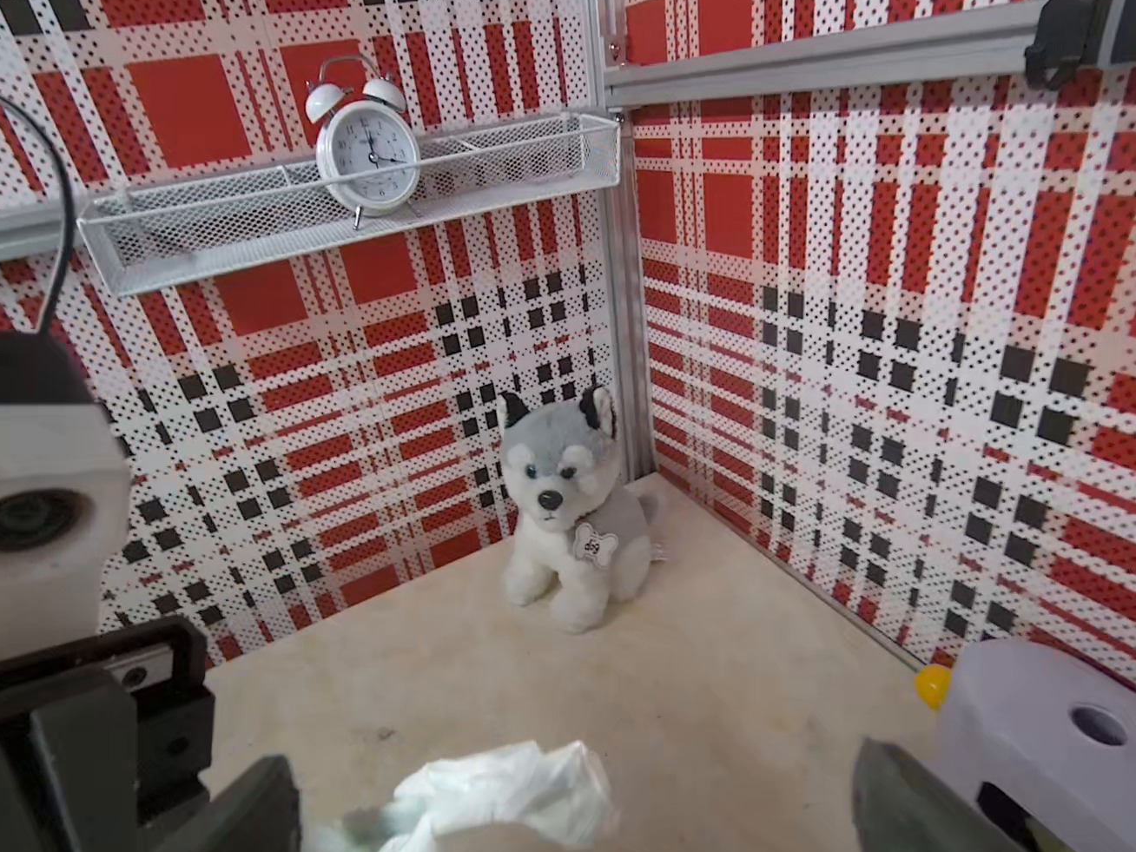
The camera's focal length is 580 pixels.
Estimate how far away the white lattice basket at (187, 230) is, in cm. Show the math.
Real size ~ 45.1 cm
Edges: (90, 250), (618, 144)
Size in the image = sqrt((618 - 90)**2 + (250 - 144)**2) = 539 px
Depth = focal length * real size / size in the image = 580 * 45.1 / 539 = 48.5 cm
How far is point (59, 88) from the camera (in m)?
0.450
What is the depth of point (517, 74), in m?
0.602
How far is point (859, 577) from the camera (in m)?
0.606
